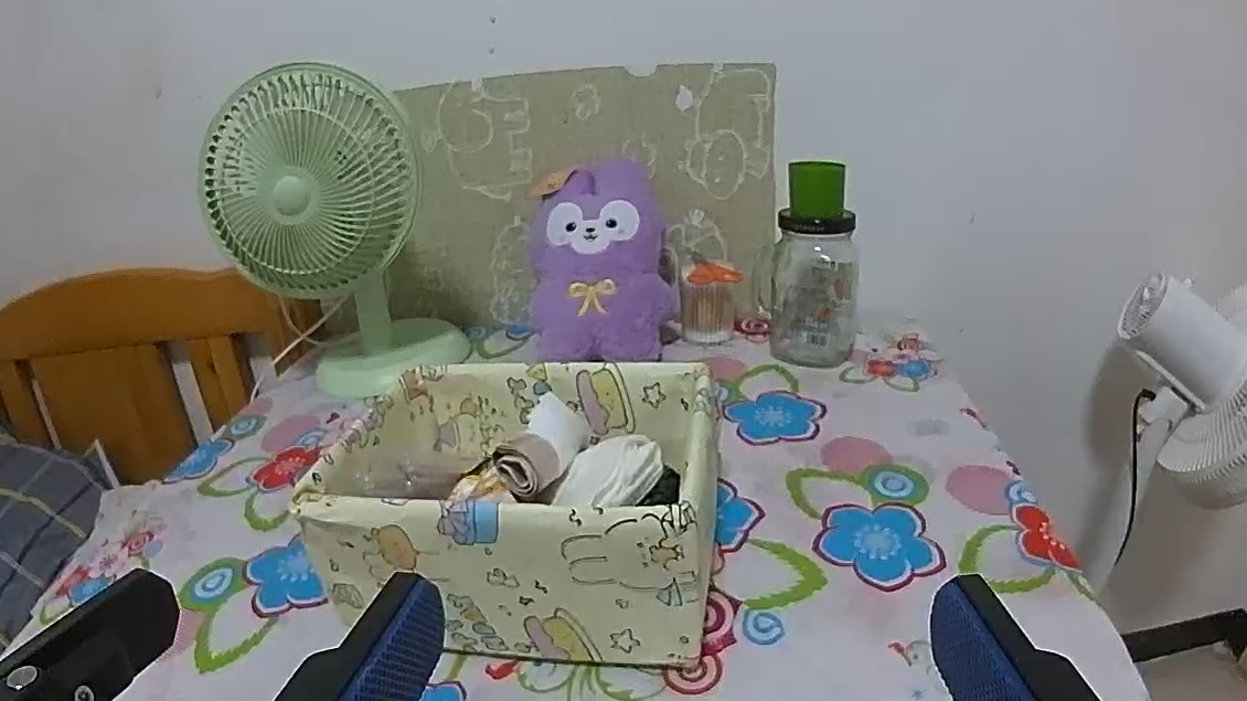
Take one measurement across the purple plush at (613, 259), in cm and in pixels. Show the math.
Real size ≈ 12.6 cm
Endpoints: (532, 260), (660, 259)
Apparent size = √((660 - 532)² + (260 - 259)²) = 128 px
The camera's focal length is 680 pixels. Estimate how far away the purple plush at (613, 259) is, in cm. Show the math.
Depth = focal length · real size / apparent size = 680 · 12.6 / 128 = 66.9 cm
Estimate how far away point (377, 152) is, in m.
0.498
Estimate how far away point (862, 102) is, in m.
0.664
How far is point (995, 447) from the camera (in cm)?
49.0
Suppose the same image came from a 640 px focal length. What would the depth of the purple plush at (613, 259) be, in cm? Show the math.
Depth = focal length · real size / apparent size = 640 · 12.6 / 128 = 63.0 cm
